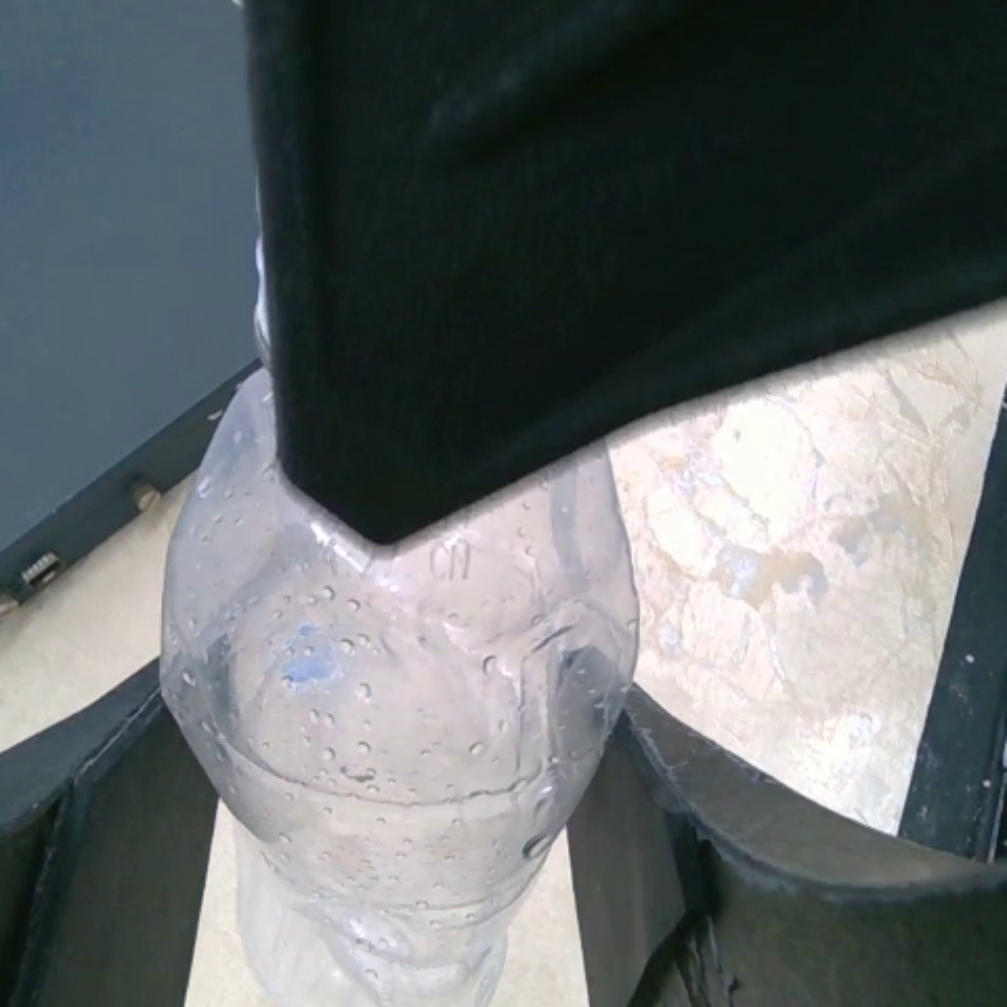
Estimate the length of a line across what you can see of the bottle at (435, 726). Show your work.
Physical size: about 5.2 cm
Opposite edges: (162, 662), (595, 765)
Size in the image = sqrt((595 - 162)^2 + (765 - 662)^2) = 445 px
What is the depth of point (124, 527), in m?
0.39
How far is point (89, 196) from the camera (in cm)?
40.8
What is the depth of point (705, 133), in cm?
4.9
